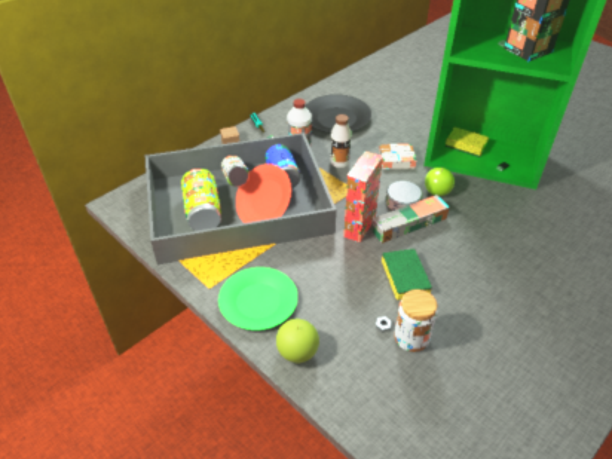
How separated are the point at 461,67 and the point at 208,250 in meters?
0.778

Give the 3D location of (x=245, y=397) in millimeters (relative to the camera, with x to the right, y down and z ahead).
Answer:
(-208, 578, 1946)

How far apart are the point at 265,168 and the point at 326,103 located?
43.9cm

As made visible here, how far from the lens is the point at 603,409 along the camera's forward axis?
3.219 feet

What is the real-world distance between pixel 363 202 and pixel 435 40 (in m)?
1.041

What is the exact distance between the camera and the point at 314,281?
118.4cm

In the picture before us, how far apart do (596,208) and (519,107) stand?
31.3 centimetres

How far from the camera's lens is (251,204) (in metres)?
1.329

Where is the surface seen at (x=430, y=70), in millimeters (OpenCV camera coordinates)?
(399, -513, 1814)

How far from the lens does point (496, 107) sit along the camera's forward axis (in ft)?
4.781

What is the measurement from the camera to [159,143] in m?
1.690

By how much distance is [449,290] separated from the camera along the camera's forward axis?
1168 millimetres

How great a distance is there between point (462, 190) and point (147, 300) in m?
1.196

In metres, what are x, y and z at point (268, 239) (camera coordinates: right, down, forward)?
(-0.085, 0.023, 1.246)

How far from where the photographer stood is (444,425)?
959mm

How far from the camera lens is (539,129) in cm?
145.8

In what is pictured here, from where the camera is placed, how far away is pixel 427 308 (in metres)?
0.998
